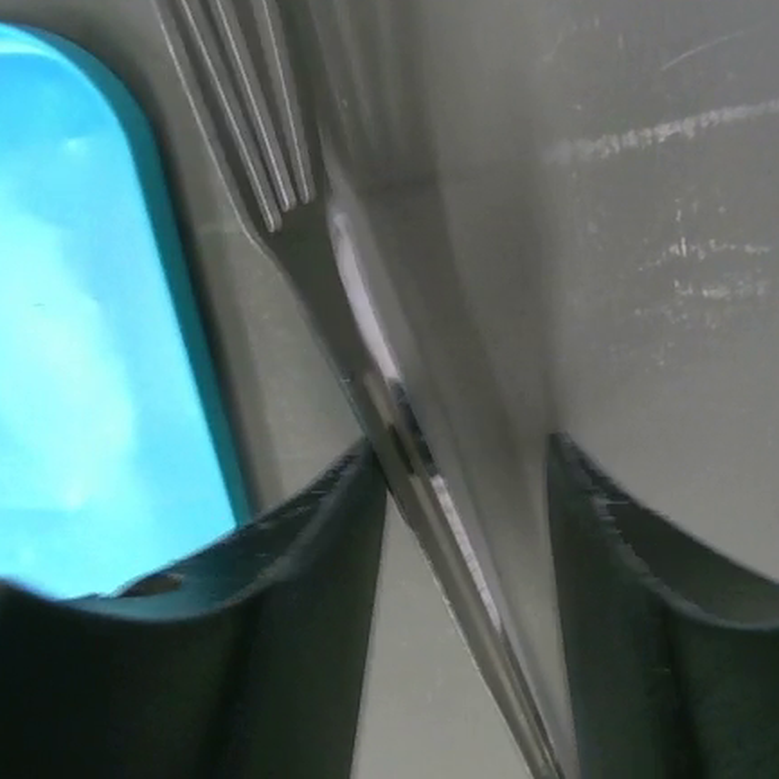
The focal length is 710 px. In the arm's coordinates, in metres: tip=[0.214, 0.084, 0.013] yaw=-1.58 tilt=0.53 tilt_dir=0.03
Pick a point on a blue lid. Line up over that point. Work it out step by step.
Blue lid: at (74, 465)
Where the gripper would land: (467, 440)
Gap right in the image ~ -0.087 m
Gap up in the image ~ -0.007 m
Image right, in the arm's axes = (cos(yaw), sin(yaw)) = (cos(-1.58), sin(-1.58)) = (-0.009, -1.000)
Image up, in the arm's axes = (-sin(yaw), cos(yaw)) = (1.000, -0.009)
Move = gap right * image right + gap up * image up = -0.087 * (-0.009, -1.000) + (-0.007) * (1.000, -0.009) = (-0.006, 0.087) m
New position = tip + move = (0.214, 0.084) + (-0.006, 0.087) = (0.208, 0.171) m
Length of the move = sqrt((-0.006)**2 + 0.087**2) = 0.087 m
Lined up already (within 0.02 m)? 0.087 >= 0.02, so no
